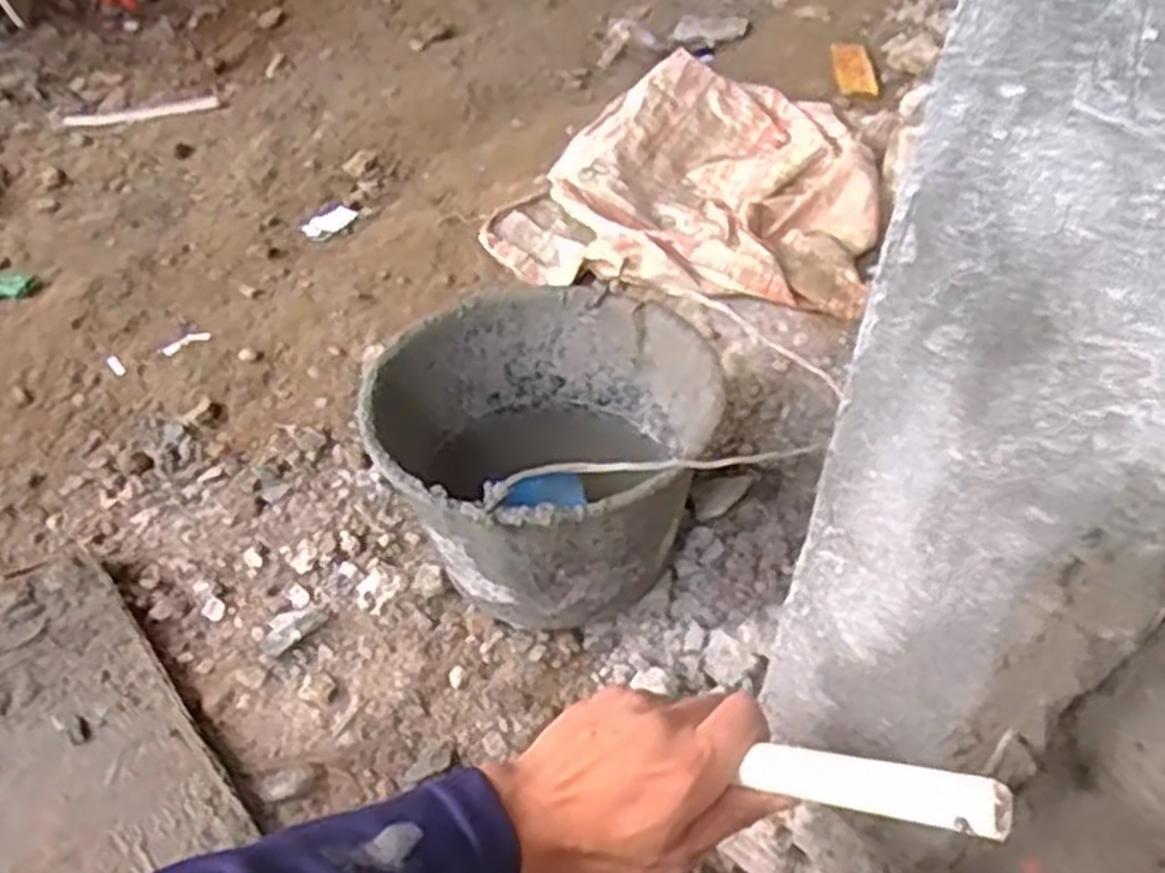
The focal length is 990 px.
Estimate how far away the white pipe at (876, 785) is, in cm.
39.8
